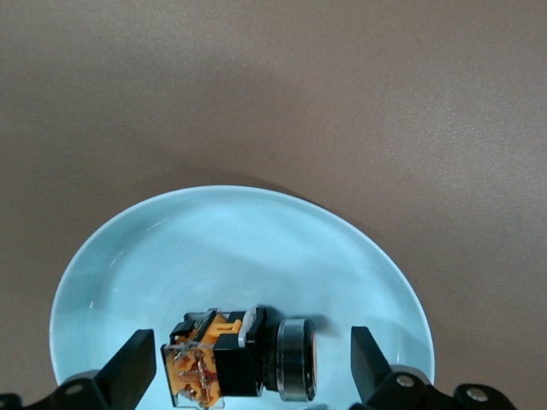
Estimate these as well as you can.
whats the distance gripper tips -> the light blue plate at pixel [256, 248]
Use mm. 44 millimetres
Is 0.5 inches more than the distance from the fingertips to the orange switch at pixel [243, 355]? no
